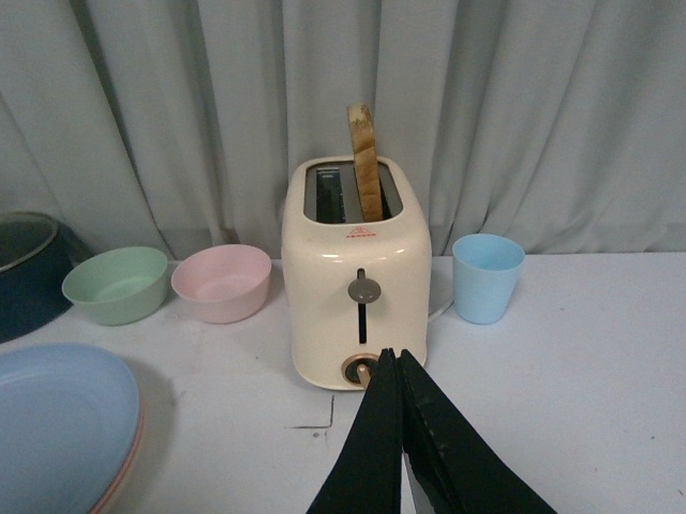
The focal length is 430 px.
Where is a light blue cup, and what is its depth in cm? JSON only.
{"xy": [487, 259], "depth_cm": 49.1}
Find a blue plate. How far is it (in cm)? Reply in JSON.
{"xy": [70, 402], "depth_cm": 39.9}
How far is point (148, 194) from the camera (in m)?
0.54
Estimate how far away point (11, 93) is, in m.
0.45
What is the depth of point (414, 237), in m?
0.34
